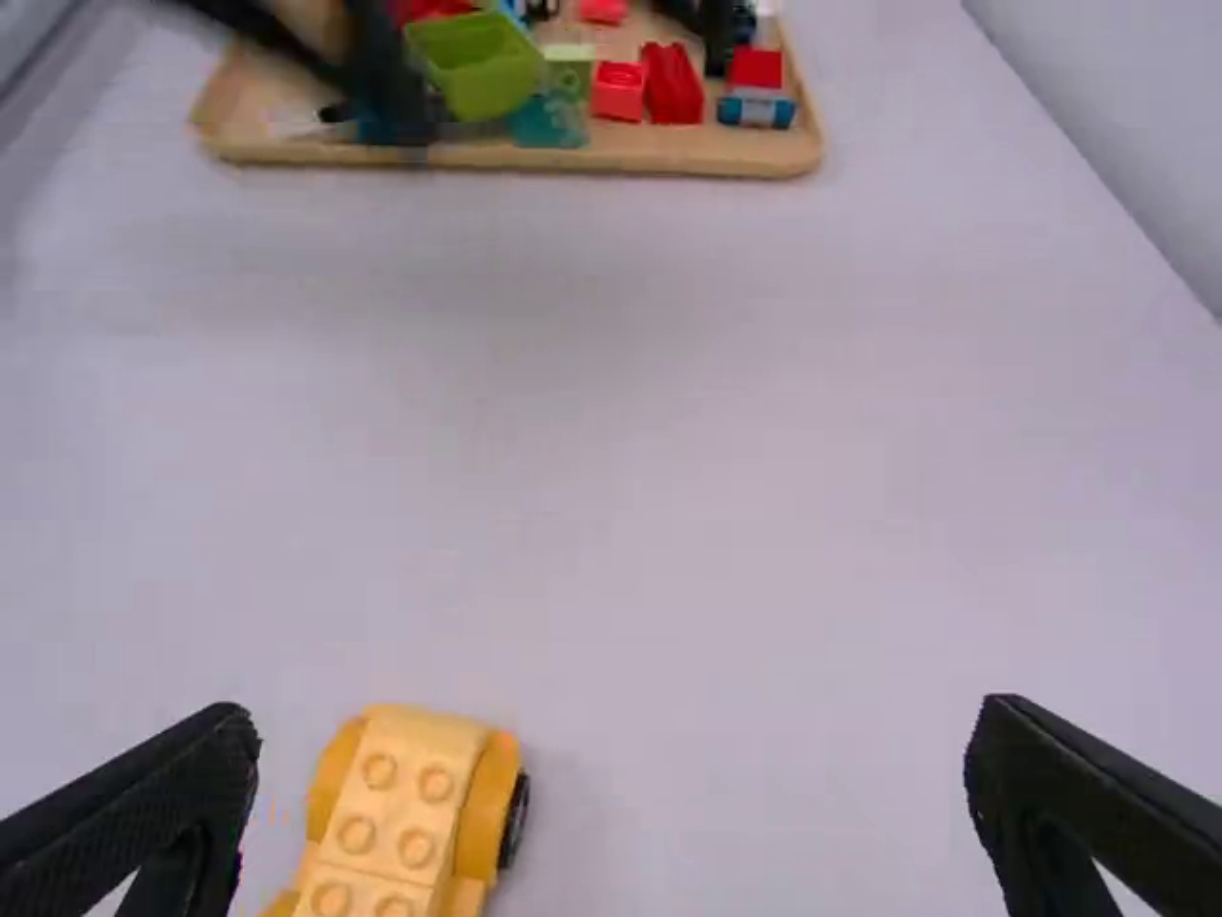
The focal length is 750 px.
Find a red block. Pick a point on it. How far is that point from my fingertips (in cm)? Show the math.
Where the fingertips would meet: at (618, 742), depth ≈ 9.5 cm
Red block: at (673, 81), depth ≈ 46.7 cm
Ahead = object depth - fingertip depth = 46.7 - 9.5 = 37.2 cm
Right of the fingertips ≈ 3.7 cm
Down from the fingertips ≈ -27.7 cm
Straight-line distance = sqrt(ahead^2 + right^2 + down^2) = sqrt(37.2^2 + 3.7^2 + (-27.7)^2) = 46.5 cm
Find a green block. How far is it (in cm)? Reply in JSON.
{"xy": [472, 46], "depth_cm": 45.7}
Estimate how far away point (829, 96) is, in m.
0.517
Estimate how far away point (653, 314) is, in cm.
37.3
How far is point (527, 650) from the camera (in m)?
0.265
